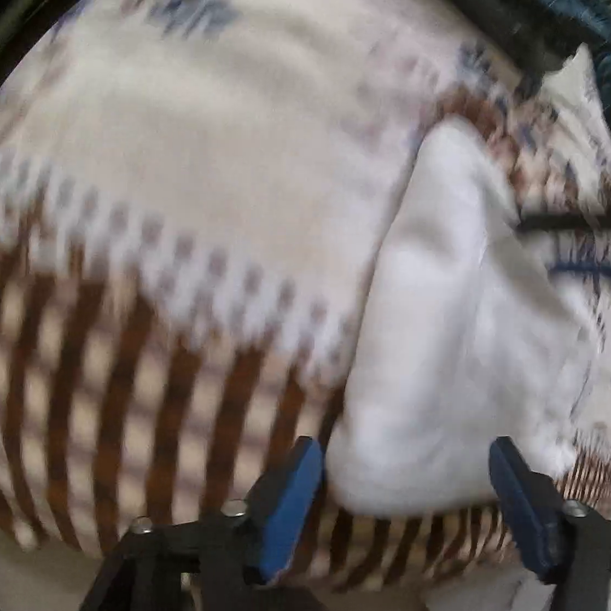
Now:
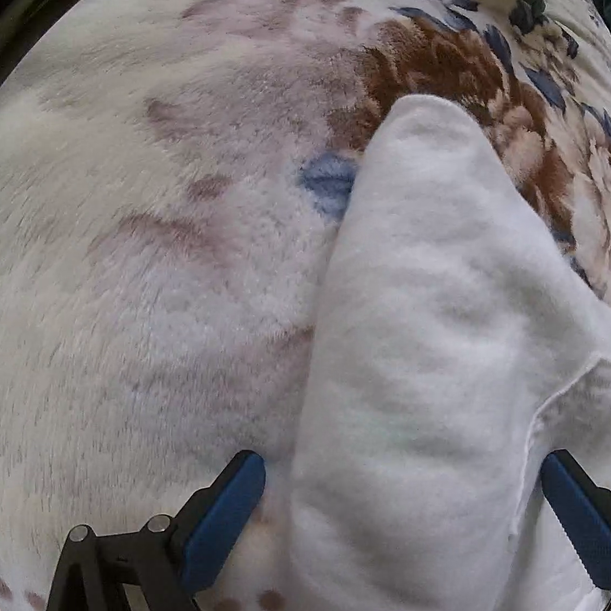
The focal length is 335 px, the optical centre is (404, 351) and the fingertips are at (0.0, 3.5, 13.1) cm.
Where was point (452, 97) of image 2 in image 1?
[473, 125]
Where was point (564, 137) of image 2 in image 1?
[531, 164]
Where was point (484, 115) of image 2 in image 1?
[487, 137]
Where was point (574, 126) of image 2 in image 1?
[541, 160]
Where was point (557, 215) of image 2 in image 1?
[515, 201]
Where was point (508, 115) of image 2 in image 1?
[501, 140]
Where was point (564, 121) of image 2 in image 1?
[534, 155]
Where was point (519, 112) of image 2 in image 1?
[506, 142]
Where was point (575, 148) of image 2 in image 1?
[538, 172]
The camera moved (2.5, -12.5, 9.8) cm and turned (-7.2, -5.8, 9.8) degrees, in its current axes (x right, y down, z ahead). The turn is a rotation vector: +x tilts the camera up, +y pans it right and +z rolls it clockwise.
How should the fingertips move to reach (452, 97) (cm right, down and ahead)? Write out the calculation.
Match in image 1: (473, 125)
Lens distortion: too large to triangulate
Depth by eye ≈ 11.2 cm
Right of the camera ≈ 2.1 cm
Down from the camera ≈ -10.9 cm
Offset = (right, down, depth) - fingertips = (2.1, -10.9, 11.2) - (0.0, 3.5, 13.1) = (2.1, -14.4, -1.9) cm
Would closing now pinch that exact spot? no
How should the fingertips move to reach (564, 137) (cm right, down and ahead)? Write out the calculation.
Match in image 1: (531, 164)
Lens distortion: too large to triangulate
Depth by eye ≈ 16.3 cm
Right of the camera ≈ 10.2 cm
Down from the camera ≈ -13.6 cm
Offset = (right, down, depth) - fingertips = (10.2, -13.6, 16.3) - (0.0, 3.5, 13.1) = (10.2, -17.1, 3.2) cm
Would closing now pinch that exact spot? no
